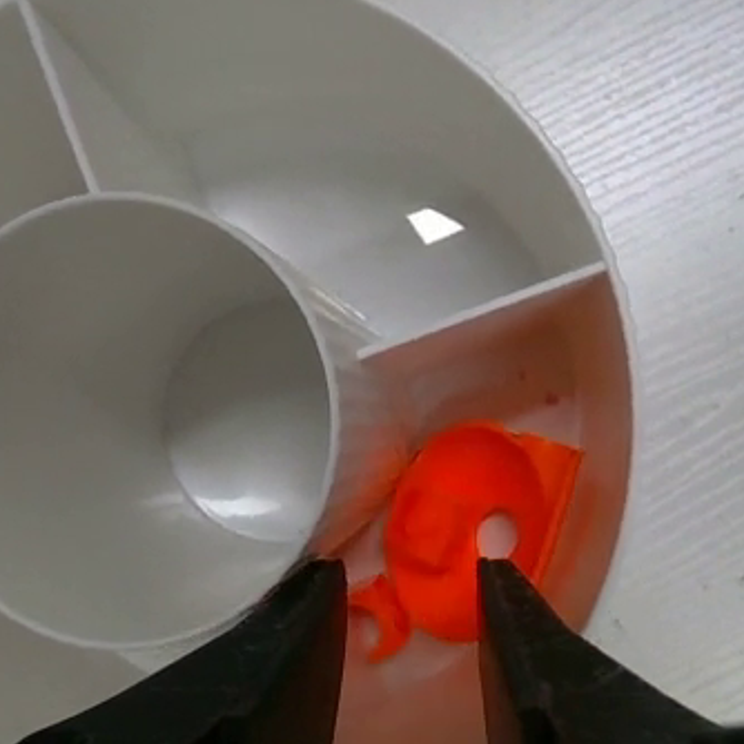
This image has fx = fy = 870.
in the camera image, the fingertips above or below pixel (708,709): Above.
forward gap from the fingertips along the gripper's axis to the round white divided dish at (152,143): 8.1 cm.
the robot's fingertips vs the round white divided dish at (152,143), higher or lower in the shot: Lower.
